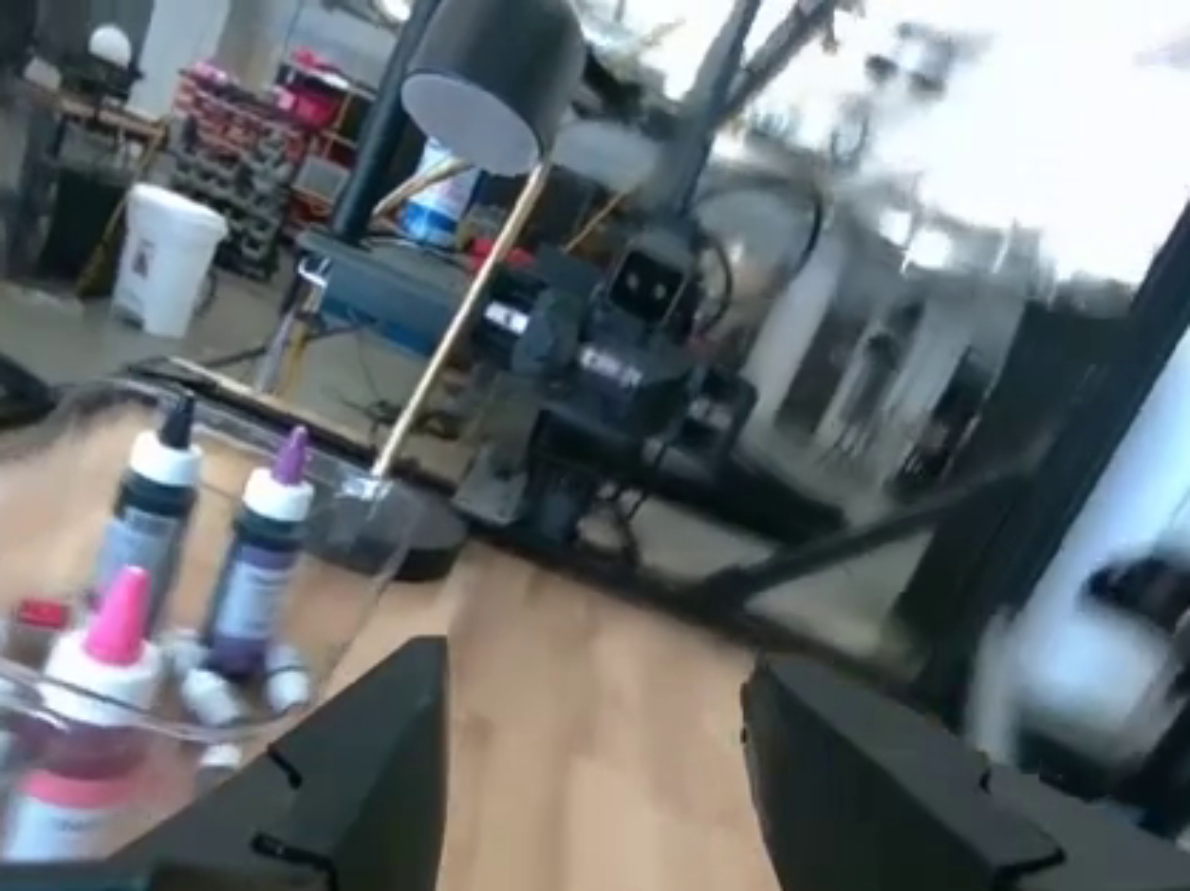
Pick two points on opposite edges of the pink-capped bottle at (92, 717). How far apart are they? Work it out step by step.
True size ≈ 2.7 cm
Edge pixels: (47, 706), (149, 732)
Apparent size = √((149 − 47)² + (732 − 706)²) = 105 px
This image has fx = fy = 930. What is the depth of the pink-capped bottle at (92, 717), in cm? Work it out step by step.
Distance = focal length × true size ÷ apparent size = 930 × 2.7 ÷ 105 = 23.9 cm
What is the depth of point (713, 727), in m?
0.446
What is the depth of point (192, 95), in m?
3.584
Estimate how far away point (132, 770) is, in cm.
25.8
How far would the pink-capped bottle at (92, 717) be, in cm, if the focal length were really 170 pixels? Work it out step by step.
Distance = focal length × true size ÷ apparent size = 170 × 2.7 ÷ 105 = 4.4 cm
